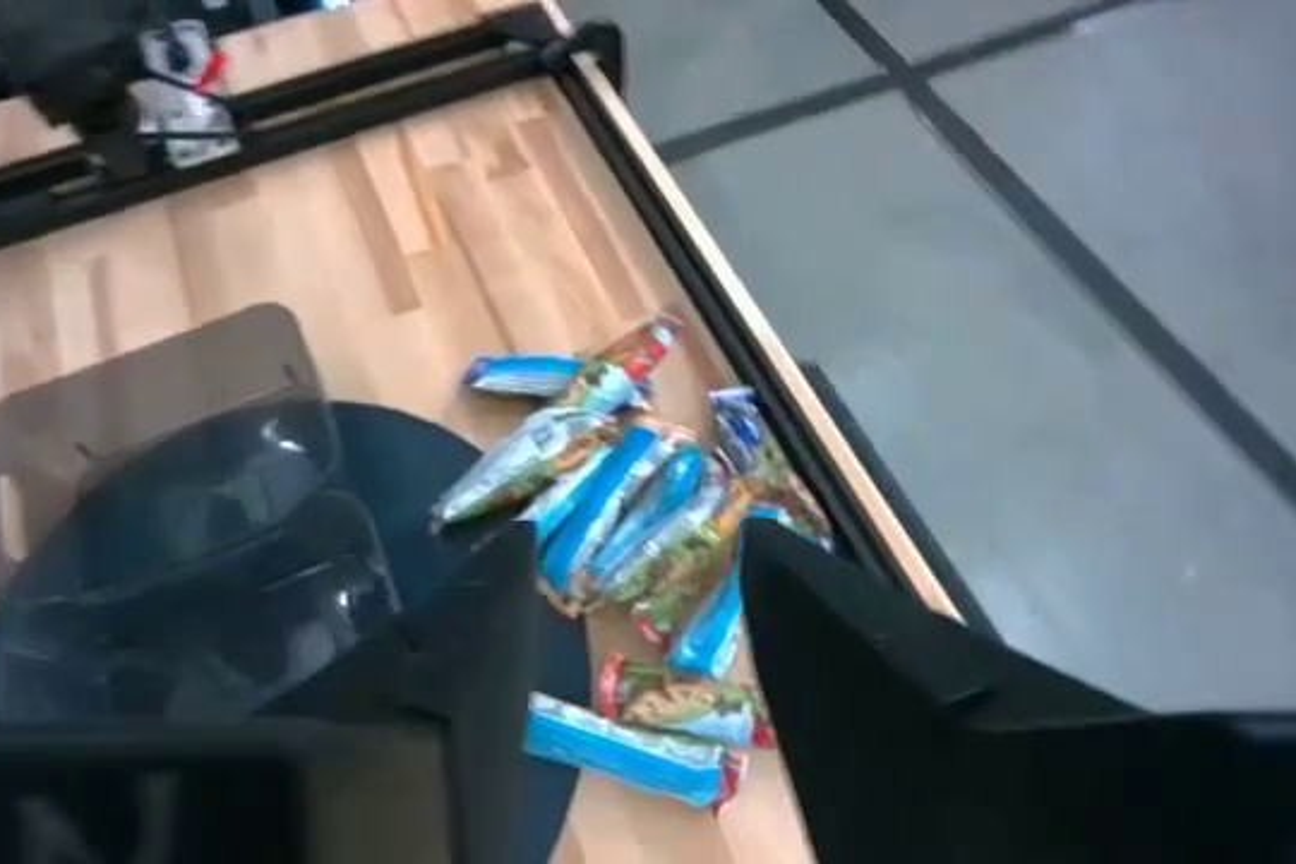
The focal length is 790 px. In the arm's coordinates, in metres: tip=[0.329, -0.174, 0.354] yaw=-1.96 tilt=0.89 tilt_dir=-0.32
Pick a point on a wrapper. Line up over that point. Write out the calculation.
Wrapper: at (685, 769)
Going straight down, the gripper lands at: (656, 799)
Offset right in the picture ≈ 0.016 m
Offset up in the picture ≈ 0.013 m
Picture right, in the arm's axes = (cos(yaw), sin(yaw)) = (cos(-1.96), sin(-1.96)) = (-0.379, -0.925)
Picture up, in the arm's axes = (-sin(yaw), cos(yaw)) = (0.925, -0.379)
Move = offset right · picture right + offset up · picture up = 0.016 · (-0.379, -0.925) + 0.013 · (0.925, -0.379) = (0.006, -0.020) m
New position = tip + move = (0.329, -0.174) + (0.006, -0.020) = (0.335, -0.194) m
Distance to move = √(0.006² + (-0.020)²) = 0.021 m
Lined up before moving (within 0.02 m)? 0.021 ≥ 0.02, so no
